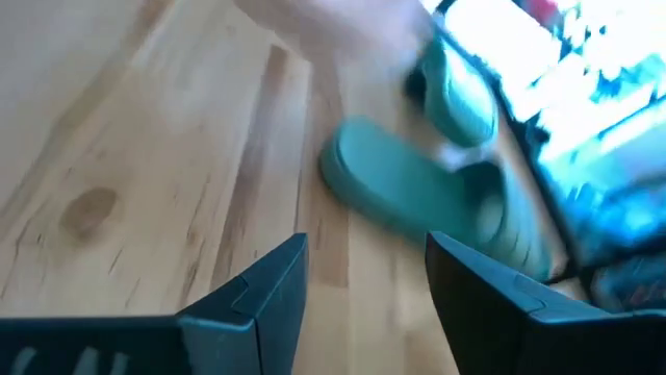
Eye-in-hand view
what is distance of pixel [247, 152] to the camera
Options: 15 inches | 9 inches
9 inches
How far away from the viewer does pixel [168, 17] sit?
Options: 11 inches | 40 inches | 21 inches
11 inches
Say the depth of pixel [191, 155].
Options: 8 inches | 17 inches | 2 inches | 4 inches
8 inches
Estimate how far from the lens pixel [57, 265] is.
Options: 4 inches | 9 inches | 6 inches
6 inches
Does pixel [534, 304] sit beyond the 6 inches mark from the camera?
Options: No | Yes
No
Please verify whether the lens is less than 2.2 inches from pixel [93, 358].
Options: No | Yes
Yes
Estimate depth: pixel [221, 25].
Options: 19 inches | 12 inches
12 inches
